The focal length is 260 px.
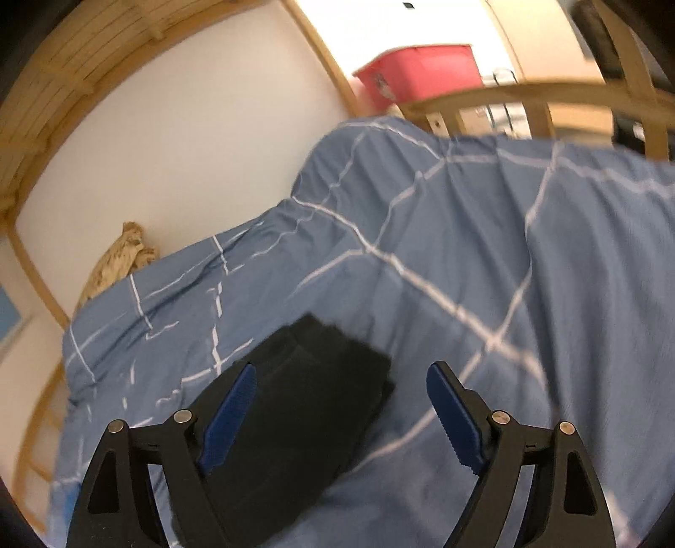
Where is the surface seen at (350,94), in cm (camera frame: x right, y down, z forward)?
(4.2, -85.2, 89.6)

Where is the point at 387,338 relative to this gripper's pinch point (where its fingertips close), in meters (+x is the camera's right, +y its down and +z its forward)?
(0.046, 0.012, 0.127)

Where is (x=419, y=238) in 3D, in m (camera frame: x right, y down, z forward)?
(0.105, -0.068, 0.329)

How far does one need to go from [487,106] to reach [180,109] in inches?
44.04

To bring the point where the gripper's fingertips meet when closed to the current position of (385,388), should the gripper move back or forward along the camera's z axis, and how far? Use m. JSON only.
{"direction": "forward", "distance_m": 0.087}

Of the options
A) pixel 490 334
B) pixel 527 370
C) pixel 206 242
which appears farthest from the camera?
pixel 206 242

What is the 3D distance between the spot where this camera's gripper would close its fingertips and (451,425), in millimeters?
65

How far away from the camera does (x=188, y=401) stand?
0.339m

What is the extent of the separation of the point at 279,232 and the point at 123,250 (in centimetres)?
55.5

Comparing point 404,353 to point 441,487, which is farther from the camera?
point 404,353

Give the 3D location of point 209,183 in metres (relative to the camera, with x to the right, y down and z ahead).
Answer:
(-0.543, -0.443, 0.912)

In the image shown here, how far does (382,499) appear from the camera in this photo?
0.139m

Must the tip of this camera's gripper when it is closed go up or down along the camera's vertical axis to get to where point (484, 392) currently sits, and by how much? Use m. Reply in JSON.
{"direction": "down", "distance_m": 0.037}

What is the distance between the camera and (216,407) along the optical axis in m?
0.073

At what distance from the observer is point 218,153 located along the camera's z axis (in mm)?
880

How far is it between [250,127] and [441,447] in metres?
1.164

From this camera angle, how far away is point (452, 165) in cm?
46.5

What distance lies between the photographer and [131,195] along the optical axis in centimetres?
80.2

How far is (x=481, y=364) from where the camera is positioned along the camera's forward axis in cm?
17.4

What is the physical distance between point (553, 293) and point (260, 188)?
1054mm

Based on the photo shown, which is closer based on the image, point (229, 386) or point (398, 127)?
point (229, 386)

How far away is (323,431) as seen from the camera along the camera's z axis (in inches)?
7.70

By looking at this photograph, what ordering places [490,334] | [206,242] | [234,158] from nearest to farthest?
1. [490,334]
2. [206,242]
3. [234,158]

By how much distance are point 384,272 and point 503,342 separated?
0.173 m

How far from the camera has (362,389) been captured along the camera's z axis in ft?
0.704

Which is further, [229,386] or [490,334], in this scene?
[490,334]

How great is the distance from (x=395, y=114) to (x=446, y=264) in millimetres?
692
